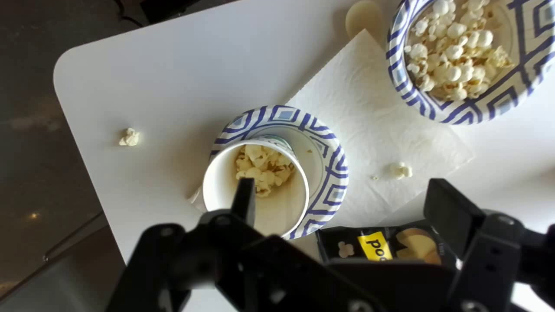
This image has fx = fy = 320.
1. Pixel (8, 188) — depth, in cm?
133.7 centimeters.
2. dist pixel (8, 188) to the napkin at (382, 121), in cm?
160.3 centimeters.
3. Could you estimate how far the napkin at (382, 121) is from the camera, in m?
0.351 meters.
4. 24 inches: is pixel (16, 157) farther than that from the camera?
Yes.
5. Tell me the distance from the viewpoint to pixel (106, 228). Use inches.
30.0 inches.
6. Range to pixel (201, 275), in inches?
4.5 inches.
